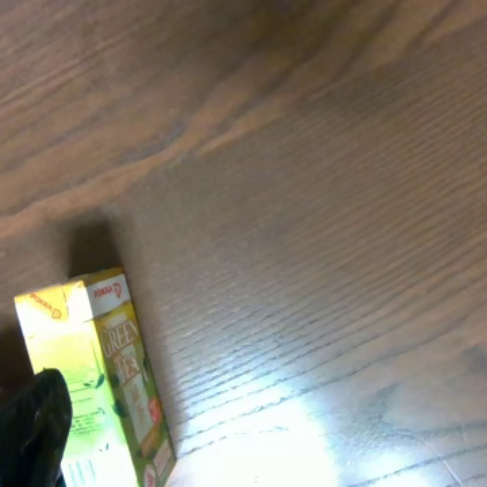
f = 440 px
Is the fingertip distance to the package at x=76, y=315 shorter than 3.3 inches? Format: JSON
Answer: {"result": false}
